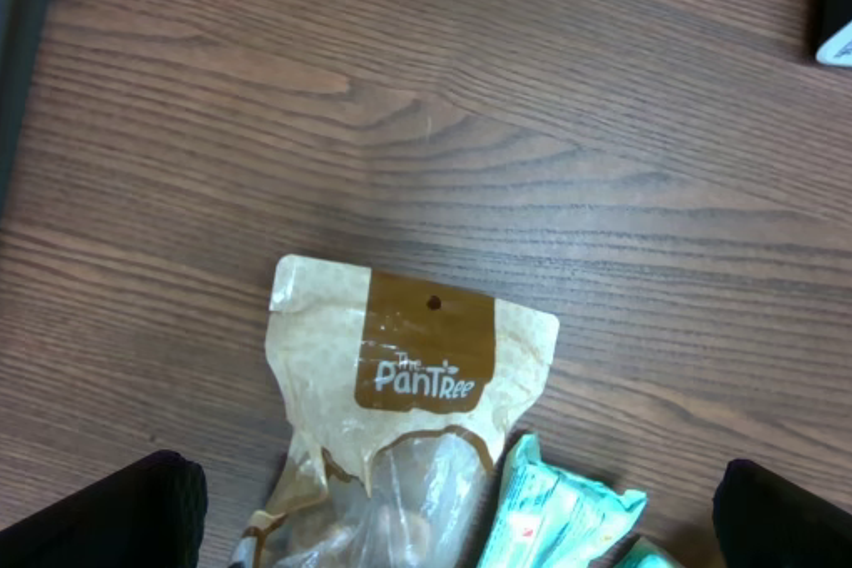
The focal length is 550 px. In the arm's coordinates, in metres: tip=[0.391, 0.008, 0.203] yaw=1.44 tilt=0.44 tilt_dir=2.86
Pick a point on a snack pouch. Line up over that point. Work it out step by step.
Snack pouch: at (410, 358)
Going straight down, the gripper lands at: (427, 358)
Gap right in the image ~ -0.008 m
Gap up in the image ~ 0.000 m
Image right, in the arm's axes = (cos(yaw), sin(yaw)) = (cos(1.44), sin(1.44)) = (0.130, 0.991)
Image up, in the arm's axes = (-sin(yaw), cos(yaw)) = (-0.991, 0.130)
Move = gap right * image right + gap up * image up = -0.008 * (0.130, 0.991) + 0.000 * (-0.991, 0.130) = (-0.001, -0.008) m
Target = tip + move = (0.391, 0.008) + (-0.001, -0.008) = (0.390, 0.000) m
Length of the move = sqrt((-0.001)**2 + (-0.008)**2) = 0.008 m
Lined up already (within 0.02 m)? 0.008 < 0.02, so yes
